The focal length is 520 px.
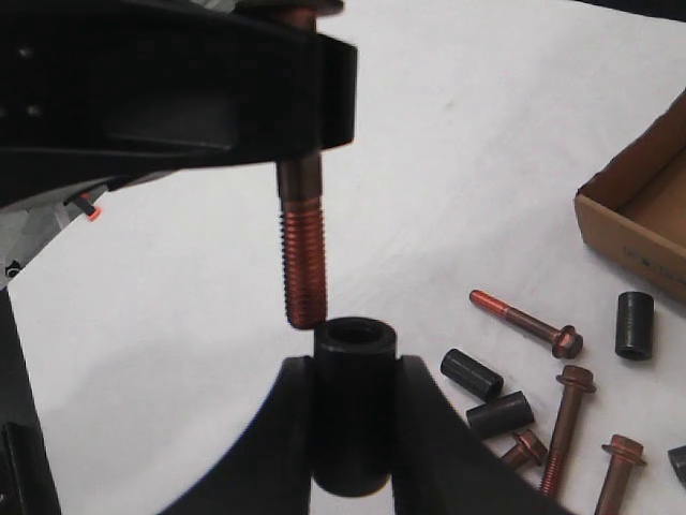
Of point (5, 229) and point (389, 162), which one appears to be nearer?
point (389, 162)

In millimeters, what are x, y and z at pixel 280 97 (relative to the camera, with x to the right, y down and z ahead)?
(-11, -22, 84)

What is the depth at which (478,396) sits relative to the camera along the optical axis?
0.301 meters

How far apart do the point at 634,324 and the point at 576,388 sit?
4.6cm

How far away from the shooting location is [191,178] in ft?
1.885

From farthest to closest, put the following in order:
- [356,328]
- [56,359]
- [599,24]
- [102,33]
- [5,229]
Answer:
[5,229] > [56,359] > [599,24] > [356,328] > [102,33]

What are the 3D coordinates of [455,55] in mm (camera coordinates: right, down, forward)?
(99, -168, 494)

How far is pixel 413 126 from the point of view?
46.7 cm

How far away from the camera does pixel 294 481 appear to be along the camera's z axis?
0.072 meters

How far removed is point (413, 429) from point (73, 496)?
425 millimetres

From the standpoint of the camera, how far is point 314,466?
0.341 ft

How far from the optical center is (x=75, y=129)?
0.282 feet

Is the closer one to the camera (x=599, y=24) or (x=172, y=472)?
(x=172, y=472)

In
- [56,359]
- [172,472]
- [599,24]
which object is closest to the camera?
[172,472]

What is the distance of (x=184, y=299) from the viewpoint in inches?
18.52

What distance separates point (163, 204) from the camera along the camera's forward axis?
1.869ft

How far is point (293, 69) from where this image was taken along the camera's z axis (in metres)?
0.083

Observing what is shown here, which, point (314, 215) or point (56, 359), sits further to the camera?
point (56, 359)

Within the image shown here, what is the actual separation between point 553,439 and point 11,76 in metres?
0.281

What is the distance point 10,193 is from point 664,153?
35.0 cm

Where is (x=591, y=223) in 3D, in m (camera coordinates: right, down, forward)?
(0.139, -0.006, 0.304)

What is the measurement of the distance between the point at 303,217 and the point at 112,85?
3.8 cm

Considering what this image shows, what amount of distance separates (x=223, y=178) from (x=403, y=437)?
0.489 m
